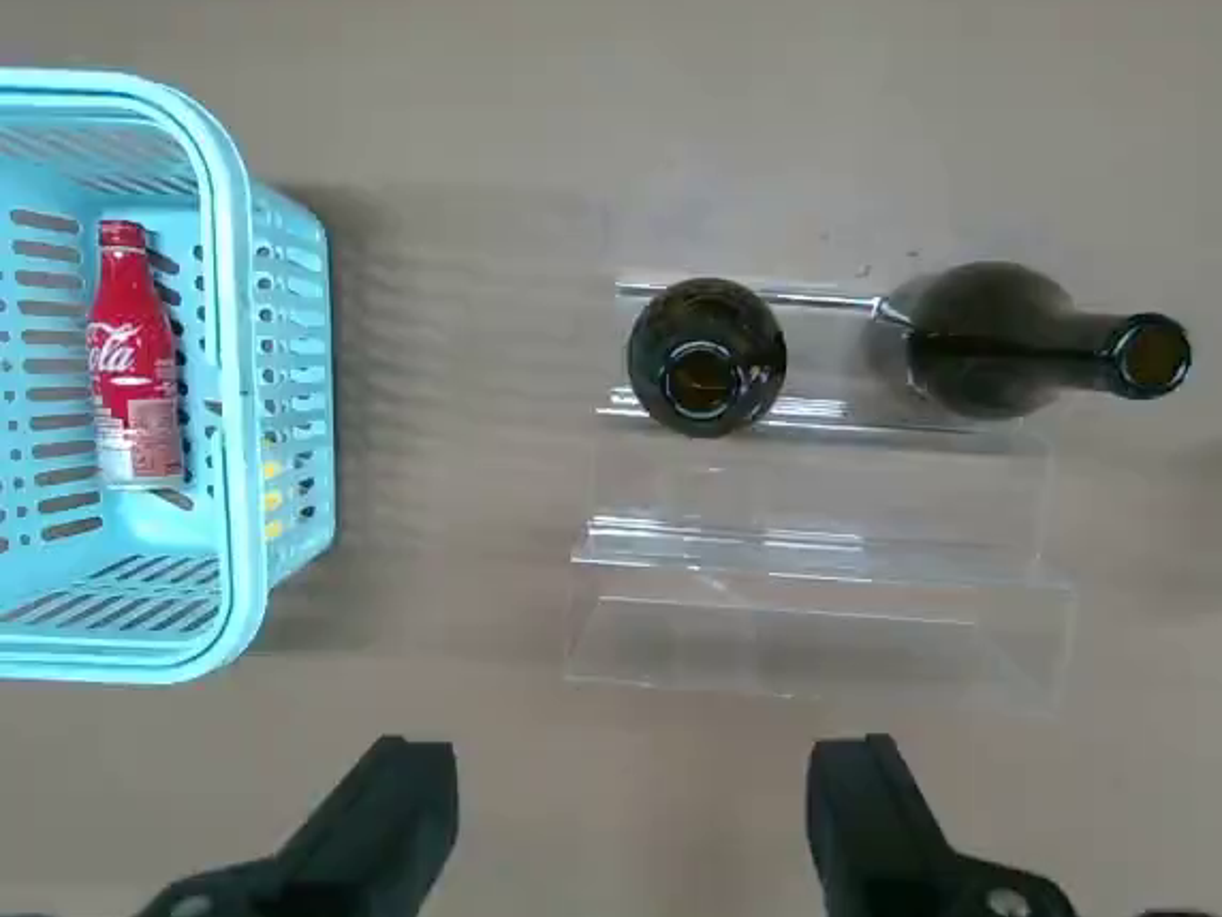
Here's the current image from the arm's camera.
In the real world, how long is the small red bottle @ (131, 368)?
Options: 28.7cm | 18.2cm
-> 18.2cm
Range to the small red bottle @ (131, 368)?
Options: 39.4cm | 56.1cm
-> 56.1cm
